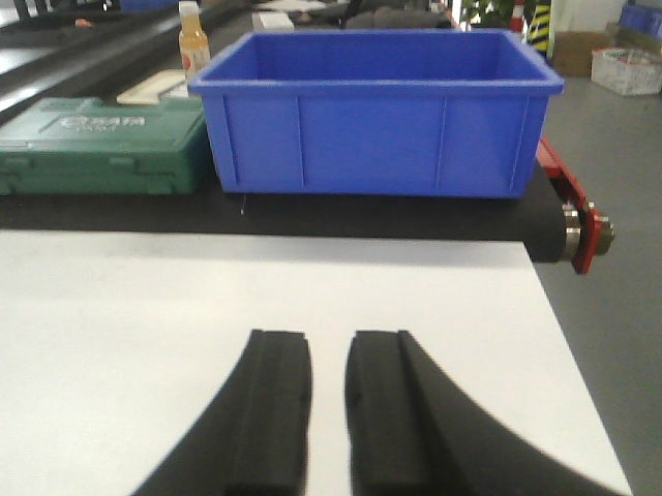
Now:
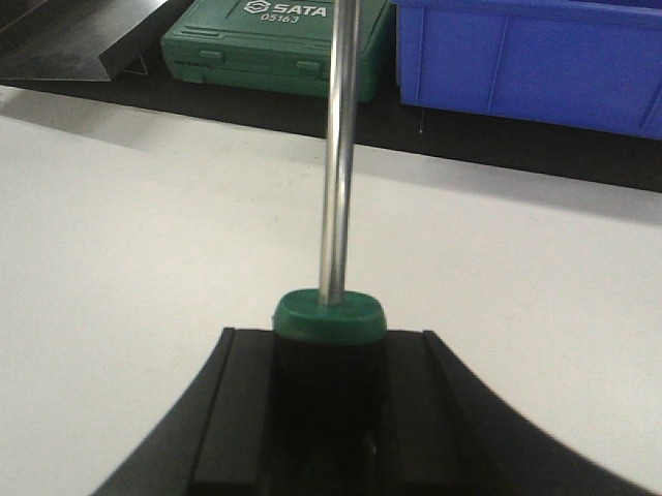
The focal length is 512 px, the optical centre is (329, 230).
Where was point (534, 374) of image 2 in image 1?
hidden
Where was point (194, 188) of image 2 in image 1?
out of view
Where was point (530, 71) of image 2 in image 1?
[330, 147]
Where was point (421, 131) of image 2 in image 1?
[243, 213]
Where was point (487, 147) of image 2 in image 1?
[309, 222]
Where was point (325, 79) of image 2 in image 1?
[141, 173]
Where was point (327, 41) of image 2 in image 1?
[142, 141]
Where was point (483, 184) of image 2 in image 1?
[308, 255]
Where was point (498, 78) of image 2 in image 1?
[305, 156]
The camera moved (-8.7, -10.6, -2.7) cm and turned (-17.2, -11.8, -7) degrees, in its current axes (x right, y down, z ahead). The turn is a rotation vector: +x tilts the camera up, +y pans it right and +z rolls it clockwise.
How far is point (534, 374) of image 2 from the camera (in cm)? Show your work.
In image 1: hidden, so can't triangulate
Depth by eye ≈ 51.6 cm
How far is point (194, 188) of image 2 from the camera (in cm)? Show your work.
In image 1: out of view, so can't triangulate
Depth by eye ≈ 73.0 cm
